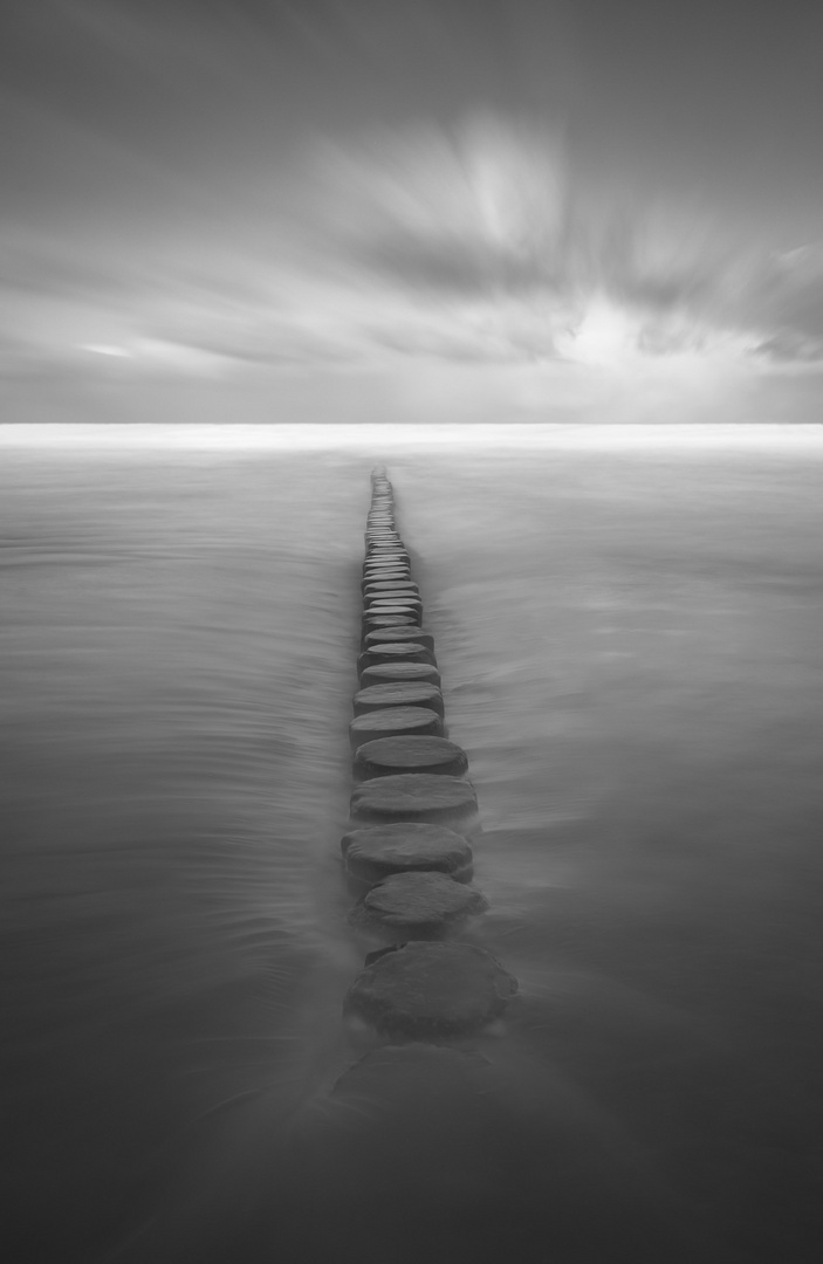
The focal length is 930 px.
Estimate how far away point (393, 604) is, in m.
3.998
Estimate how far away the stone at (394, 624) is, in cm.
362.1
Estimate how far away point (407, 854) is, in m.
1.662
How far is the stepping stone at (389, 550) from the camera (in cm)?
582.8
